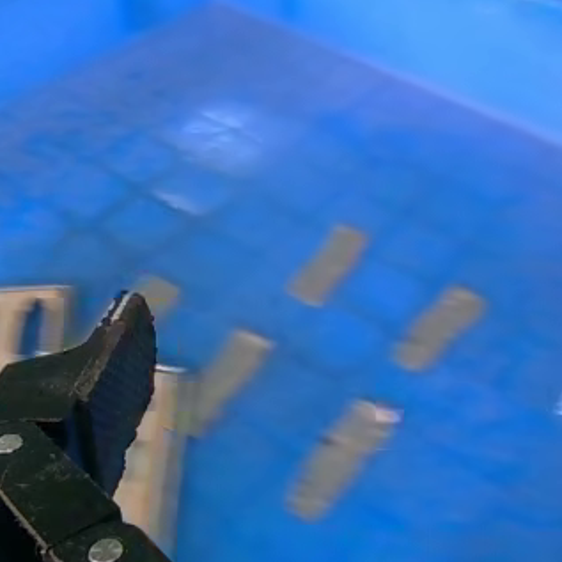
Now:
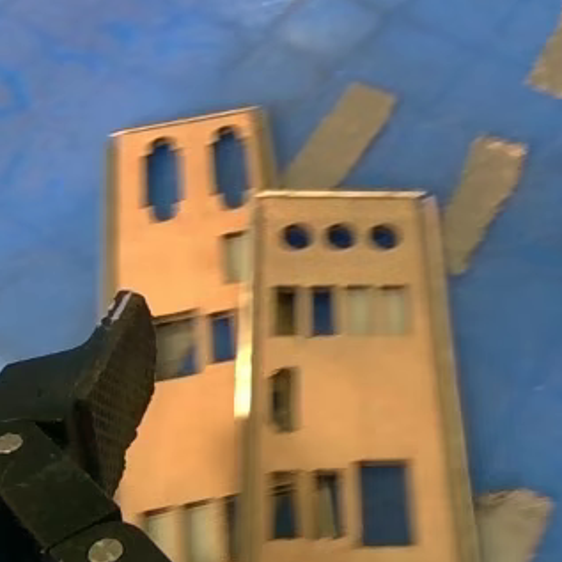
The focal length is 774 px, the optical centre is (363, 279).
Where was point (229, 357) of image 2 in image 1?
out of view
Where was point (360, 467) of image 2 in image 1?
out of view
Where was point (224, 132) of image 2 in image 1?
[36, 303]
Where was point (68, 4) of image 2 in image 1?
out of view
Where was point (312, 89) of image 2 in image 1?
[117, 275]
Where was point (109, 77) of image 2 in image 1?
out of view
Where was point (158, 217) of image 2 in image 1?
out of view
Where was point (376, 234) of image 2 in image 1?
hidden
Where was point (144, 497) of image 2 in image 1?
out of view
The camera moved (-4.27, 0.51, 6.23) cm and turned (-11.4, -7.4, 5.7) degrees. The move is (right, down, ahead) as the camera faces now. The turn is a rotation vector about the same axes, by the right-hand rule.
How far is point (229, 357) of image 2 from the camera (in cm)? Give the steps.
Same point in image 1: out of view, so can't triangulate
Depth ≈ 18.3 cm
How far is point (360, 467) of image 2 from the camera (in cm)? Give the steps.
Same point in image 1: out of view, so can't triangulate
Depth ≈ 16.5 cm
